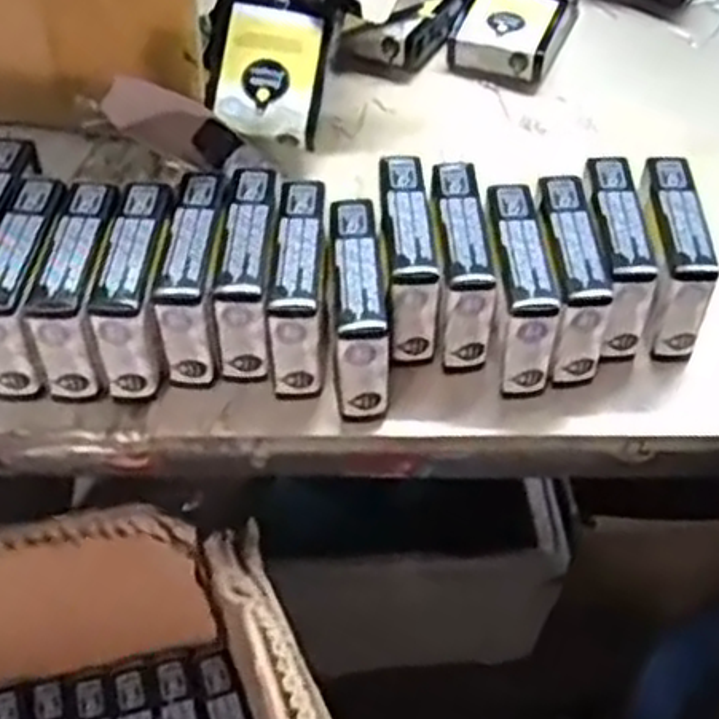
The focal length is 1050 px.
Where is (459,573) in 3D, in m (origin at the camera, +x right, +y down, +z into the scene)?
(0.077, 0.161, 0.812)

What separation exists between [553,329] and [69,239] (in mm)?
191

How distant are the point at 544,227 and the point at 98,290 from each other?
177 mm

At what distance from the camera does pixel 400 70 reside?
0.564 m

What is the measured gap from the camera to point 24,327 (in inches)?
15.45

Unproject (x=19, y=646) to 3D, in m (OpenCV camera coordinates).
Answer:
(-0.158, 0.133, 0.507)

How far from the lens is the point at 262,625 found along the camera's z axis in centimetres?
42.2

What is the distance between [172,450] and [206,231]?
88 mm

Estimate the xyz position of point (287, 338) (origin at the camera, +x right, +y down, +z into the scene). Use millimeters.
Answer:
(-27, -9, 398)

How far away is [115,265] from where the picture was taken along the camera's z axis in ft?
1.307

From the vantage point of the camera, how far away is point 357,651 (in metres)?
0.891

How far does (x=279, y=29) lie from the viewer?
0.495m

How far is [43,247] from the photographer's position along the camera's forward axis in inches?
15.89

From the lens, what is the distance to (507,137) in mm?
558

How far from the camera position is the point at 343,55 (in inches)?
21.49

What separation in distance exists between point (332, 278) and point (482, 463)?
0.102 m
